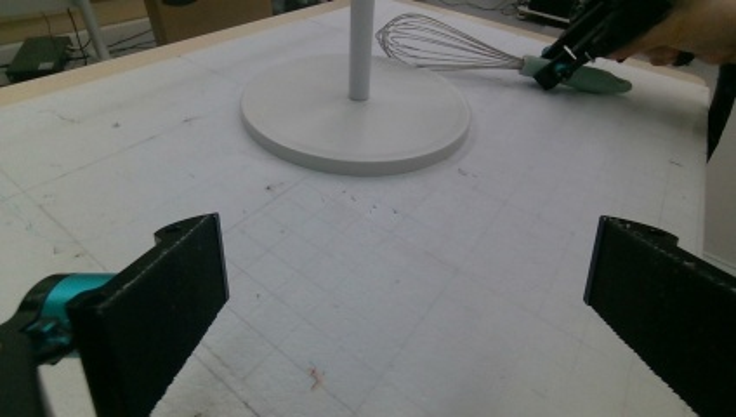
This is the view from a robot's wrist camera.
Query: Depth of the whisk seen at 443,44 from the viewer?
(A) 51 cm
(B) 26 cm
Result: A
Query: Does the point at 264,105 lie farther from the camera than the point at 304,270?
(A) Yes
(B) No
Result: A
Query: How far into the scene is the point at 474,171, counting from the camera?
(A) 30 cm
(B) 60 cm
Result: A
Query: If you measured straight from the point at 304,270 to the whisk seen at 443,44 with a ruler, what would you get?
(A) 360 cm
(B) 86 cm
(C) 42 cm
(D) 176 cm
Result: C
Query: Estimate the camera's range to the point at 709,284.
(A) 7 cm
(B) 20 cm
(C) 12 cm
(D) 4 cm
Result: A
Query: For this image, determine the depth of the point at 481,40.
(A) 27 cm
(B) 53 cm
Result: B
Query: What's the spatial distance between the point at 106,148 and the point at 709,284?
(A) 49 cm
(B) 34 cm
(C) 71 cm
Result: B
